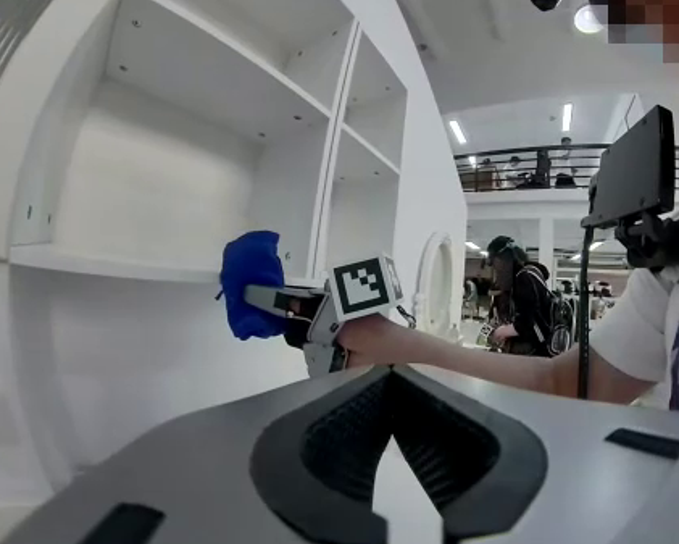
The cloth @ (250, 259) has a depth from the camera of 0.32 metres.
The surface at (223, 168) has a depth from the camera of 0.52 metres.
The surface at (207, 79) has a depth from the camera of 0.33 metres.
